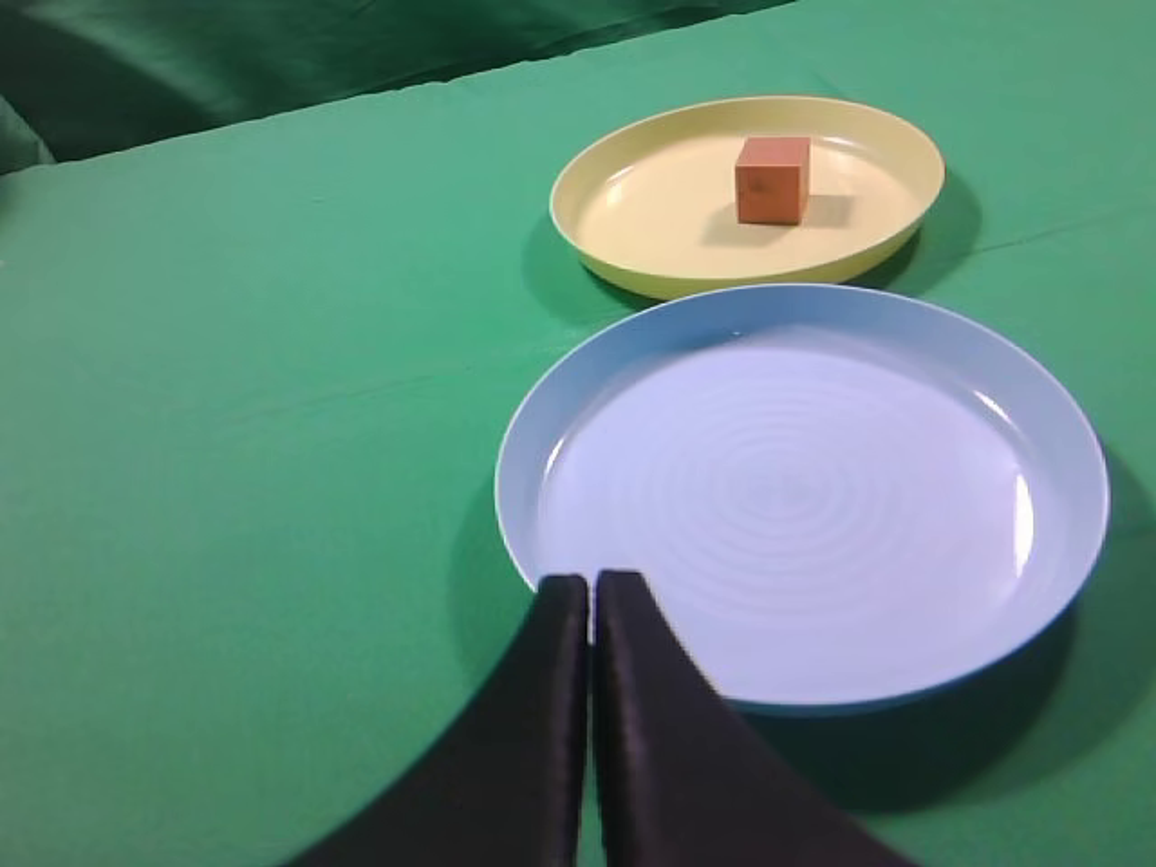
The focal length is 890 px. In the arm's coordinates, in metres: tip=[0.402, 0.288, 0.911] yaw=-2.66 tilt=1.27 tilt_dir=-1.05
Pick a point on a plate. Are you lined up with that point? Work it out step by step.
Plate: pixel (634, 210)
Where the gripper would land if it went straight down: below the image
Error right in the image ~ 0.011 m
Error up in the image ~ 0.378 m
Image right, in the arm's axes = (cos(yaw), sin(yaw)) = (cos(-2.66), sin(-2.66)) = (-0.886, -0.463)
Image up, in the arm's axes = (-sin(yaw), cos(yaw)) = (0.463, -0.886)
Move = error right * image right + error up * image up = 0.011 * (-0.886, -0.463) + 0.378 * (0.463, -0.886) = (0.165, -0.340) m
Goal = tip + move = (0.402, 0.288) + (0.165, -0.340) = (0.567, -0.052) m
Length of the move = sqrt(0.165**2 + (-0.340)**2) = 0.378 m
Lined up (within 0.02 m)? 0.378 >= 0.02, so no
